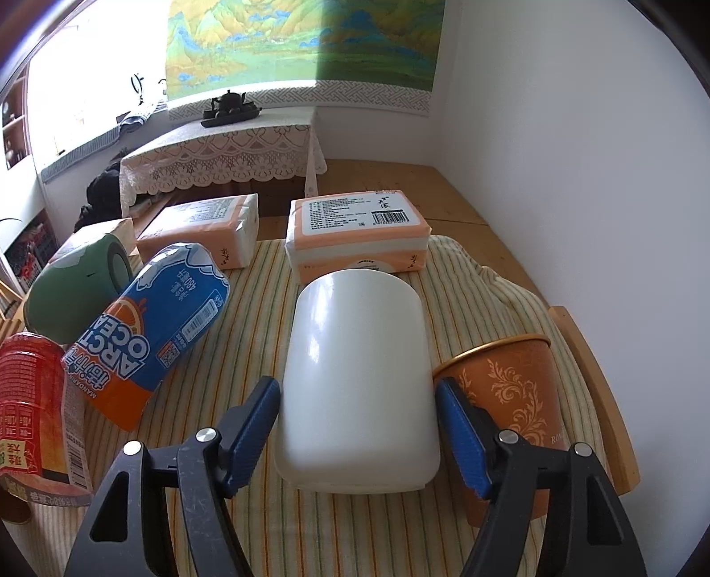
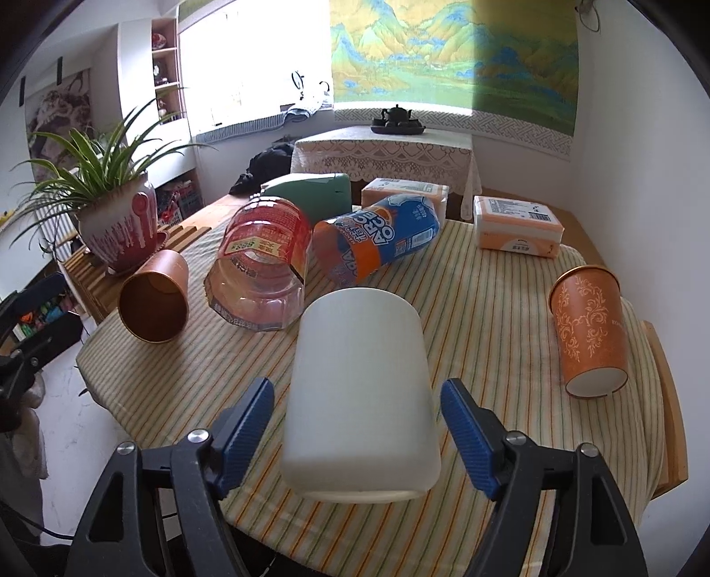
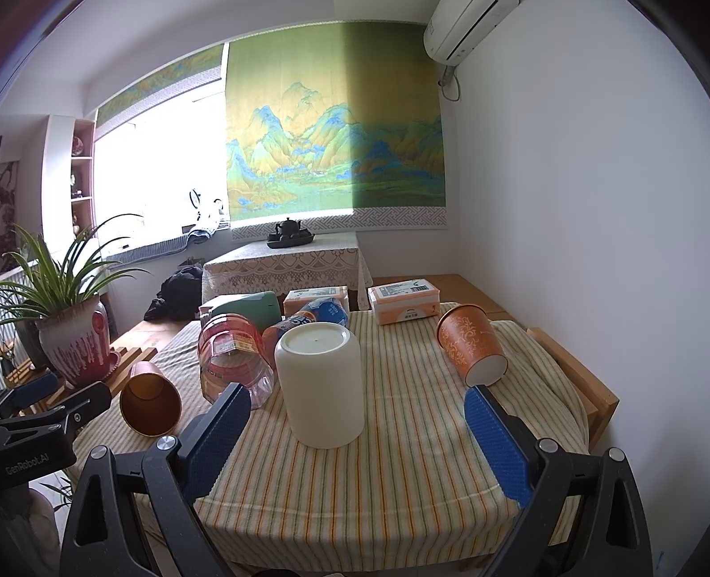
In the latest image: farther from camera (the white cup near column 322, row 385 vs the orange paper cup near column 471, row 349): The orange paper cup
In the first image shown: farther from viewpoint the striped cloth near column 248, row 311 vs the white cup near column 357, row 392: The striped cloth
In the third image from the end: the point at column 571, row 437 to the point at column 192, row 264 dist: 12in
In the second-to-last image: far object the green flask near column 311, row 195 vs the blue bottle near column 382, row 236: The green flask
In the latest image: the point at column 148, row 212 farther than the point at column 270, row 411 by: 79in
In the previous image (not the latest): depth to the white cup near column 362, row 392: 4in
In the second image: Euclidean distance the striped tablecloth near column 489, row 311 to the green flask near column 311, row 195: 9in
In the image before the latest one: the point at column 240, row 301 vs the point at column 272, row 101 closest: The point at column 240, row 301
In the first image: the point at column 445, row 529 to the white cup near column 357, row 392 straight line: 4in
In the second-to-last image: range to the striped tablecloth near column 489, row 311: 9in
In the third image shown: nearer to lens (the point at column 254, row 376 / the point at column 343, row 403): The point at column 343, row 403
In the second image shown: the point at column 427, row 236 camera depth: 11in
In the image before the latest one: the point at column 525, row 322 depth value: 8in
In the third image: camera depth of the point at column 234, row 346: 10in
